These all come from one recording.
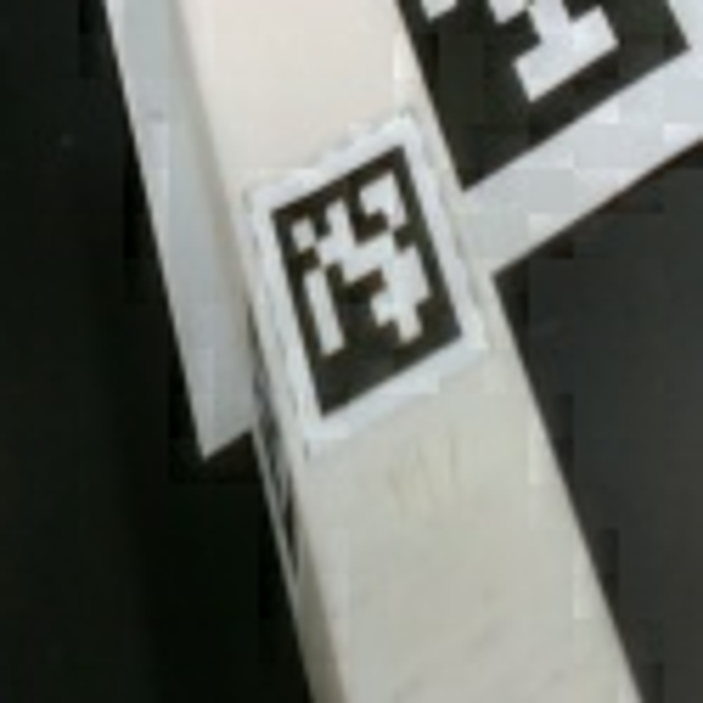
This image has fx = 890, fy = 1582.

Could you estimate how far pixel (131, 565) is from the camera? 5.3 in.
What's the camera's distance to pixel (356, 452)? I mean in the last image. 4.3 in.
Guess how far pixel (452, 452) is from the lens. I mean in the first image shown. 4.3 in.
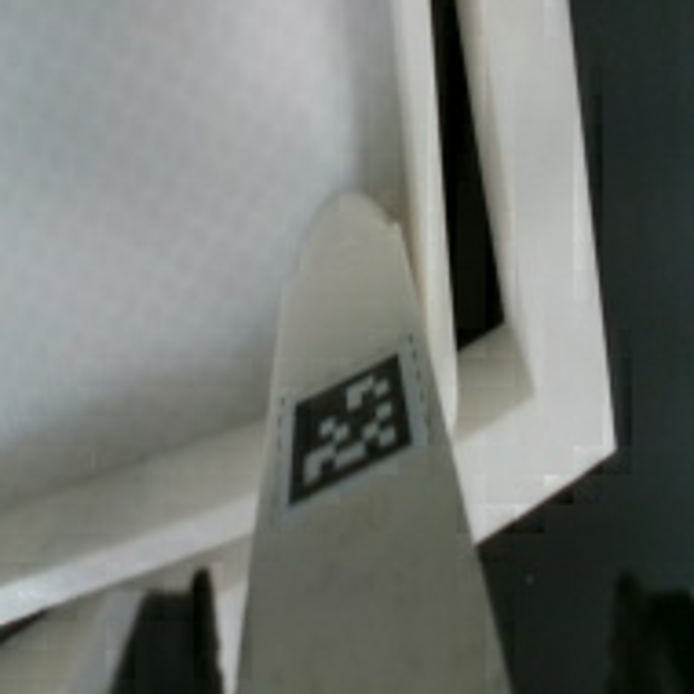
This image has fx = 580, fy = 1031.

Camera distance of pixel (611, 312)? 7.4 in.
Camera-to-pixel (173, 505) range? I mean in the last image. 6.7 in.
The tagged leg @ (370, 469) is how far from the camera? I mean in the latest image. 3.2 in.
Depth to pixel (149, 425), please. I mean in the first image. 5.7 in.
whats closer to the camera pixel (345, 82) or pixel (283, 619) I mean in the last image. Pixel (283, 619).
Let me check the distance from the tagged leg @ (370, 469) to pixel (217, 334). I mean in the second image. 4.2 in.
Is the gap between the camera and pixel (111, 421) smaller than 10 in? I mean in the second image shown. Yes.
